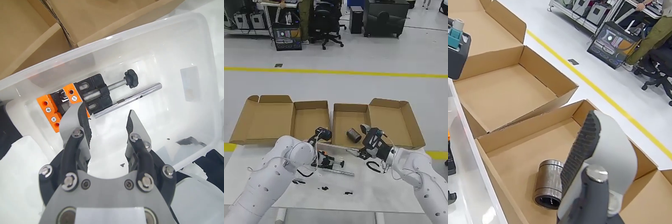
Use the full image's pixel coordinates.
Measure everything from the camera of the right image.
What's the camera depth reading for the metal cylinder @ (547, 184)? That's 33 cm.
the depth at the spot at (662, 122)? The camera is 251 cm from the spot at (662, 122).
Does the spot at (668, 210) or the spot at (671, 30) sit farther from the camera? Probably the spot at (671, 30).
How much distance lies between the metal cylinder @ (547, 184) and the spot at (616, 80), point to point? I get 258 cm.
Say the depth of the spot at (614, 91). Looks like 253 cm.
